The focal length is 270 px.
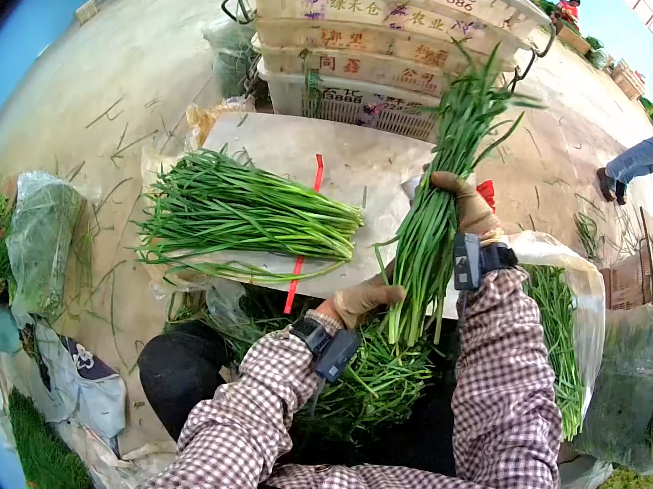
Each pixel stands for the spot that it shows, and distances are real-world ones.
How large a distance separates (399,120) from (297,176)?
409mm

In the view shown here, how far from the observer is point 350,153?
0.60m

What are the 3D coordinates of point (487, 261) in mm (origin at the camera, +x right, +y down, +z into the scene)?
(201, 20, 301)

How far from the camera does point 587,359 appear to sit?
44.1 centimetres

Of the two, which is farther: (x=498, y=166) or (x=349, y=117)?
(x=498, y=166)

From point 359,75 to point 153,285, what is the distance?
2.972 ft

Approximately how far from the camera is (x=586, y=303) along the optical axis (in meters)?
0.48

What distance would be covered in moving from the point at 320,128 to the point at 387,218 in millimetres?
280

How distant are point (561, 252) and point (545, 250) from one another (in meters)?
0.06

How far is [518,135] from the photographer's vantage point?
110.3cm

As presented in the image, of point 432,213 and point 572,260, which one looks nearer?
point 432,213

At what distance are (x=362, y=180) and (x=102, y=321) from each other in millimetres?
1058

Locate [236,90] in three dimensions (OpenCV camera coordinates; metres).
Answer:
(-0.372, -0.619, 0.933)

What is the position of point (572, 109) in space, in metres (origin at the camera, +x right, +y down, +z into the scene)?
(1.940, -1.157, 1.318)

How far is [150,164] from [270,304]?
55.8 cm

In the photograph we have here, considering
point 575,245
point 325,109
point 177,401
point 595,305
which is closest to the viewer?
point 177,401

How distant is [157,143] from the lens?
0.96 metres

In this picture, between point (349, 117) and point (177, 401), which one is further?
point (349, 117)

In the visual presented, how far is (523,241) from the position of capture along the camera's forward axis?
1.590ft

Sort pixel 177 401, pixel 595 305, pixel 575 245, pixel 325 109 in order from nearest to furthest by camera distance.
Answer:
pixel 177 401, pixel 595 305, pixel 325 109, pixel 575 245

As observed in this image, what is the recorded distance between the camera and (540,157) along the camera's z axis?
109.4 cm

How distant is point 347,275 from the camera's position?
50.6 centimetres

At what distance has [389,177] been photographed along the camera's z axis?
1.906 ft
